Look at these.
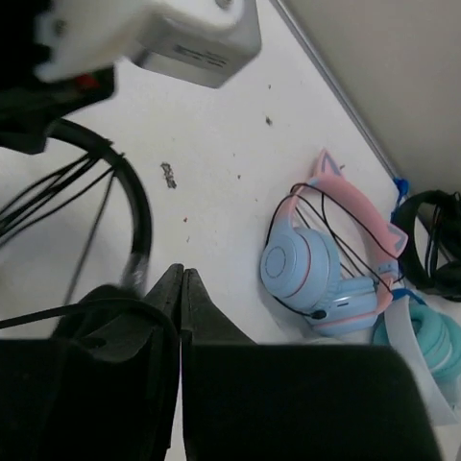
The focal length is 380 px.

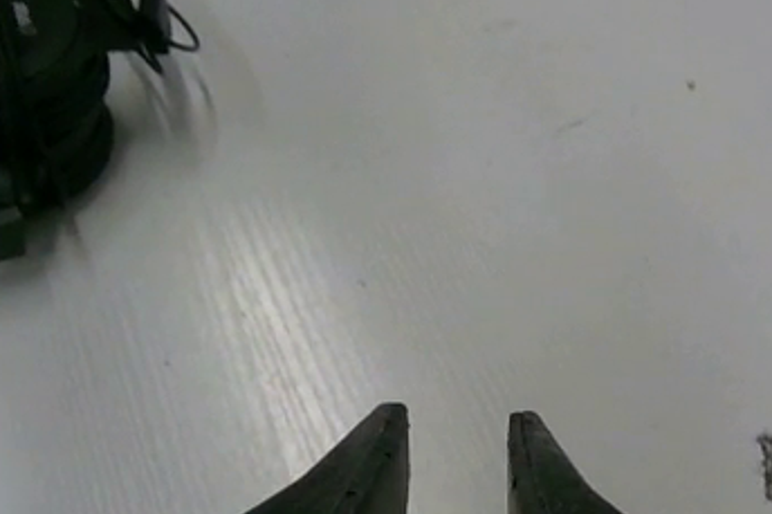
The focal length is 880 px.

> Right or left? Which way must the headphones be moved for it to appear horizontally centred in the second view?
right
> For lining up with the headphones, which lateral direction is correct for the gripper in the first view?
right
